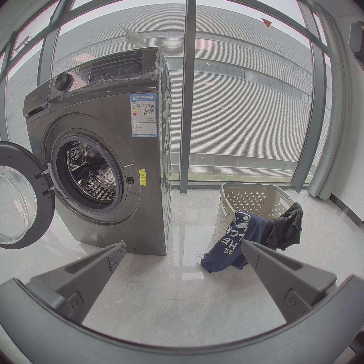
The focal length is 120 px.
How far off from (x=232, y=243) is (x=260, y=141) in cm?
111.6

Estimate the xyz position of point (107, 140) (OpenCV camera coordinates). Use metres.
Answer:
(-0.220, -0.122, 0.319)

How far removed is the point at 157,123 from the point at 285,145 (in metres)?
1.502

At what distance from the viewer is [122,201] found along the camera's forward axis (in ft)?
1.381

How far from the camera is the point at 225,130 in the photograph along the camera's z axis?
3.442 ft

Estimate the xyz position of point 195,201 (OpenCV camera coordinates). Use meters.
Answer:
(0.120, 0.172, 1.059)

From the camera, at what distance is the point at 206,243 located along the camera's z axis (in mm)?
695

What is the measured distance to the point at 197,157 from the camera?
1.174 metres

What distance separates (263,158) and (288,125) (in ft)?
1.599

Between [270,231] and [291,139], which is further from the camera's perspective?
[291,139]

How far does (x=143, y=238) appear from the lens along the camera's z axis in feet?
1.677

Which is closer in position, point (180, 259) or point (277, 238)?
point (277, 238)

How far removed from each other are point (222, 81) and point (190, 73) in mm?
331

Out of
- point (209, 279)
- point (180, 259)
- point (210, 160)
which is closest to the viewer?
point (209, 279)

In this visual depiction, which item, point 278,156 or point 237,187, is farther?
point 278,156

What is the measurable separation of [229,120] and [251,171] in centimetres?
61.5

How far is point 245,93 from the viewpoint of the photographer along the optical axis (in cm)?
88.0

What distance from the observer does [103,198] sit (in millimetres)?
515

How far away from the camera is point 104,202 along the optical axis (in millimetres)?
497

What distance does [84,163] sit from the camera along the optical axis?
63.8 cm

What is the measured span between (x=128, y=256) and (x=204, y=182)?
0.948 m

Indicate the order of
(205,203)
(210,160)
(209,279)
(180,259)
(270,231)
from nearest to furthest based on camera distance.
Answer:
1. (270,231)
2. (209,279)
3. (180,259)
4. (205,203)
5. (210,160)

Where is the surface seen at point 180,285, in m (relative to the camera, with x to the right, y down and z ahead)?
(-0.008, 0.486, 0.472)
